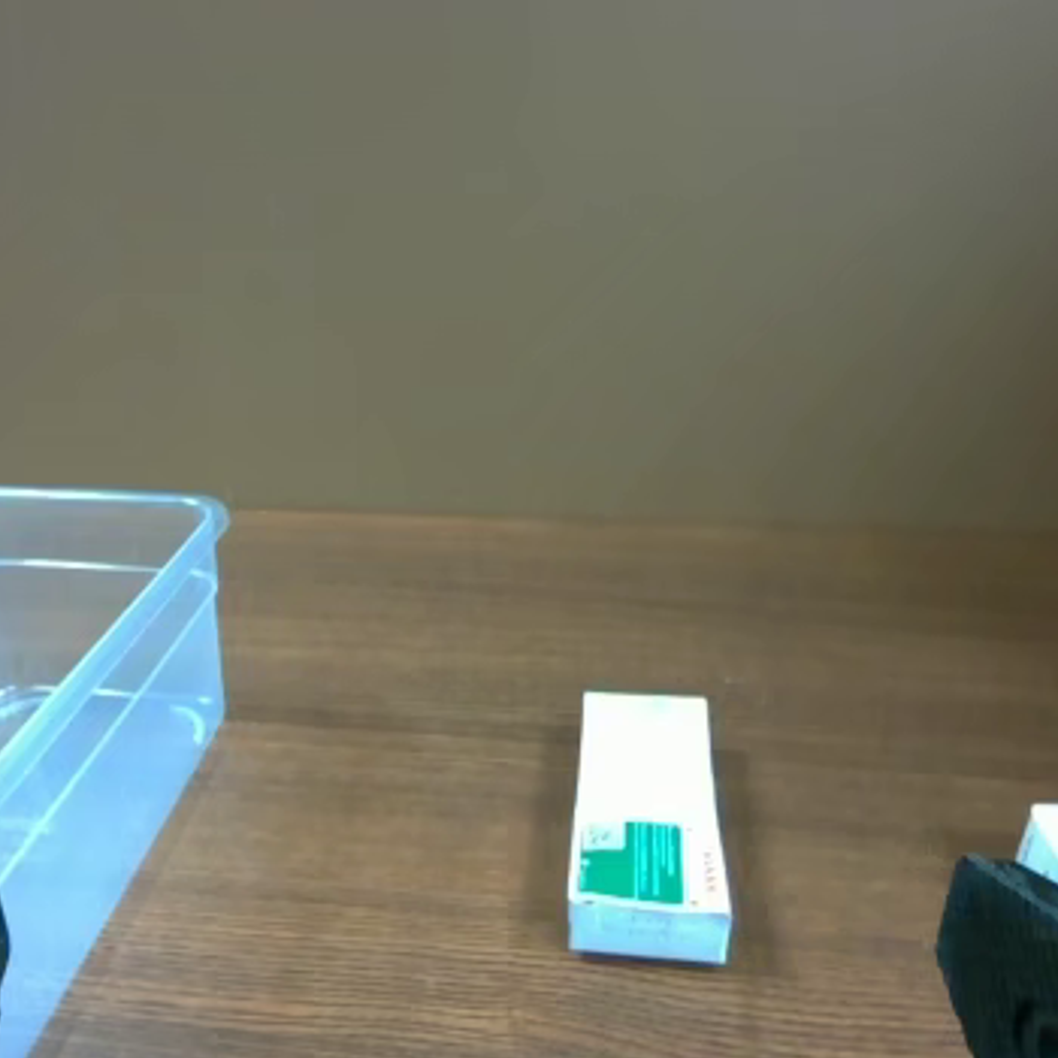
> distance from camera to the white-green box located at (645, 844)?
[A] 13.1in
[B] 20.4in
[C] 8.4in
A
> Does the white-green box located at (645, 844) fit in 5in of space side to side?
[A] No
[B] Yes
B
